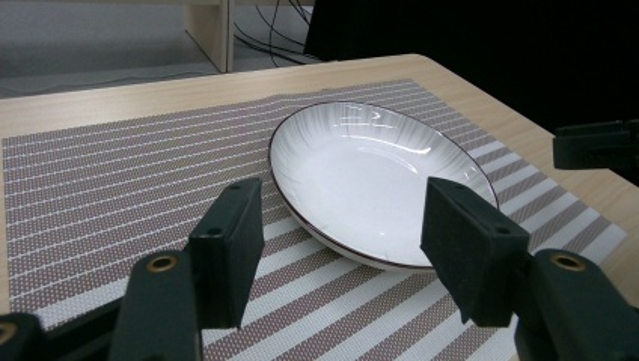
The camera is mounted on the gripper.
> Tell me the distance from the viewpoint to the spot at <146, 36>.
1.769 m
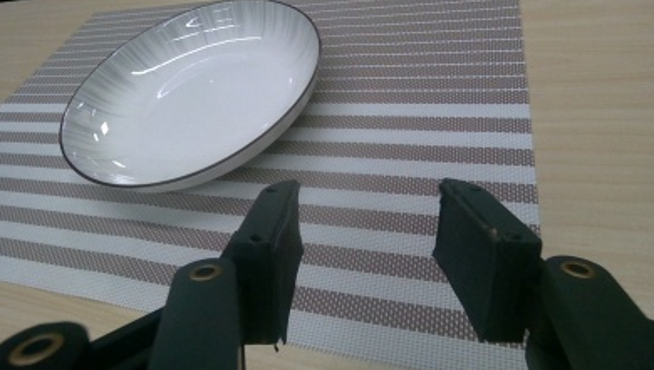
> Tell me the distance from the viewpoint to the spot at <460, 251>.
0.086 m
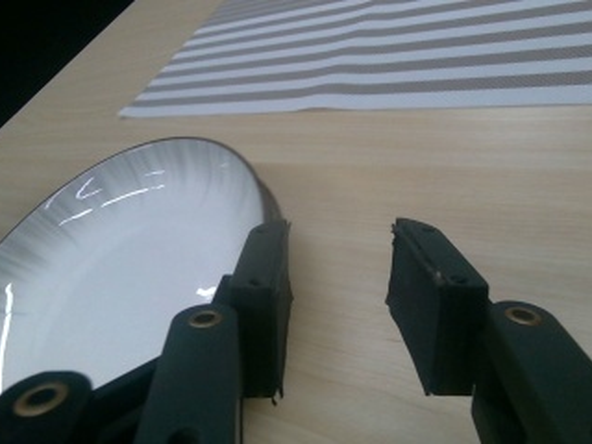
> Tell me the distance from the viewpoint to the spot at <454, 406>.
0.142 m
